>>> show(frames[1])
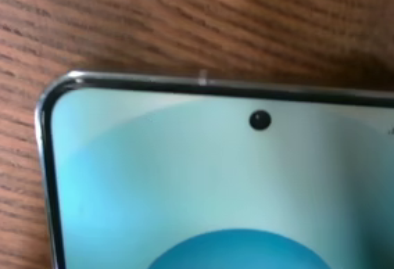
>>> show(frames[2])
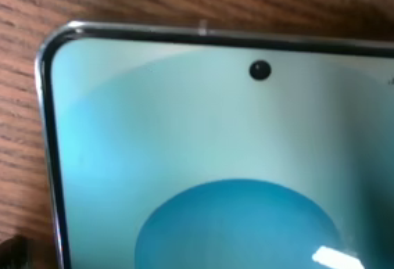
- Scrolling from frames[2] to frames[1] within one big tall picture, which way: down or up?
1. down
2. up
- 2.
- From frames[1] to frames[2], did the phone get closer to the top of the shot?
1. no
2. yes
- 2.
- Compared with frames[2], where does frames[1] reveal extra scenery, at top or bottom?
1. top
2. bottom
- 1.
